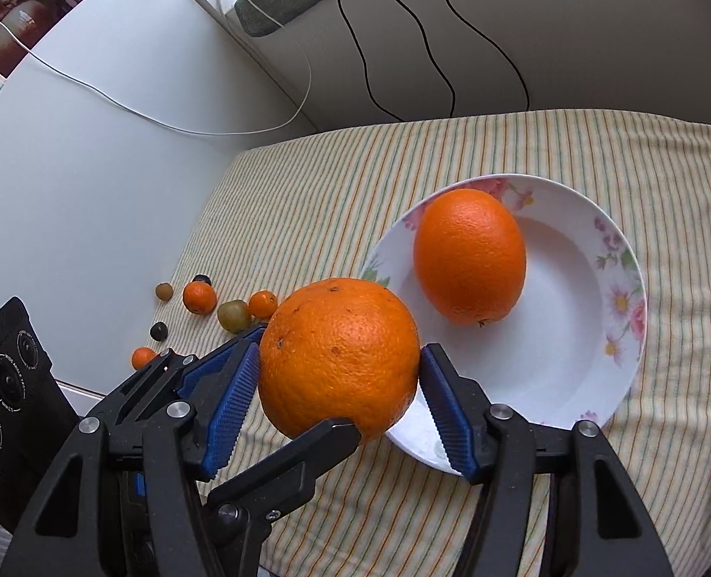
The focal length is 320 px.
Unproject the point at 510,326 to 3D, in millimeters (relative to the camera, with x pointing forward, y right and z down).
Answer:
(176, 93, 24)

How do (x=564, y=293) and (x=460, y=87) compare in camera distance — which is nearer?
(x=564, y=293)

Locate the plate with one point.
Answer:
(615, 352)

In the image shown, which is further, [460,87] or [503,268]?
[460,87]

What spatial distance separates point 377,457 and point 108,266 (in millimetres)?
409

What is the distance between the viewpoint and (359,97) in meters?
0.45

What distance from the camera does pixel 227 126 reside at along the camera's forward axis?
448 millimetres

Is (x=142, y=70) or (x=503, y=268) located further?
(x=142, y=70)

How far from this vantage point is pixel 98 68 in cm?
24.8

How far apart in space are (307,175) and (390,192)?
116 millimetres

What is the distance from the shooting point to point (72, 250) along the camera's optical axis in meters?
0.29

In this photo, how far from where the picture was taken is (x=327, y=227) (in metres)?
0.29

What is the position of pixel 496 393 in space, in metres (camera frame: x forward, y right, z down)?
(0.165, 0.082, 0.061)

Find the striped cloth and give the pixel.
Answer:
(438,156)

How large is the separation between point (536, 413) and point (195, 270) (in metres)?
0.41

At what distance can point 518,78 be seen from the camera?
32.8 cm

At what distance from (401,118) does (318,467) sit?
0.51m

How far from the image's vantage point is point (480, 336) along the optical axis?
7.20 inches

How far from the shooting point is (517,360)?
0.17 metres
